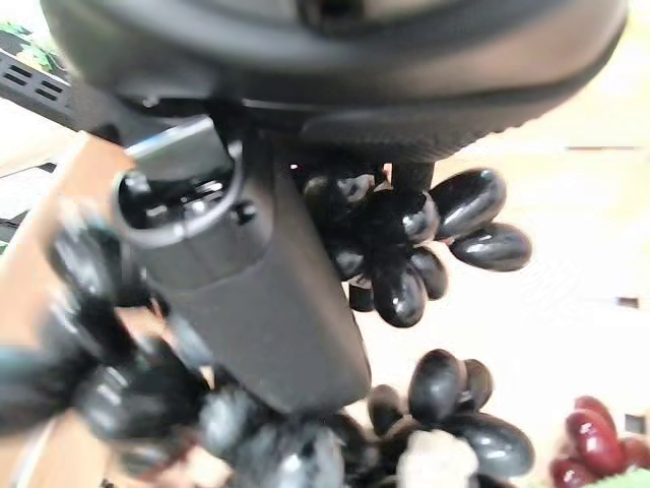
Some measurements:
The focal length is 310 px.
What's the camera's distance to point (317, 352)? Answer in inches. about 2.9 inches
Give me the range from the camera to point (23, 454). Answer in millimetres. about 164 millimetres
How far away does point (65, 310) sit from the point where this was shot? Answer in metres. about 0.077 metres
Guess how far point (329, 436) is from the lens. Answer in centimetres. about 7.9 centimetres
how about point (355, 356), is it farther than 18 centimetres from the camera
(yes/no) no
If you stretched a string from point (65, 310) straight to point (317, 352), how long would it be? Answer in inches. about 2.5 inches
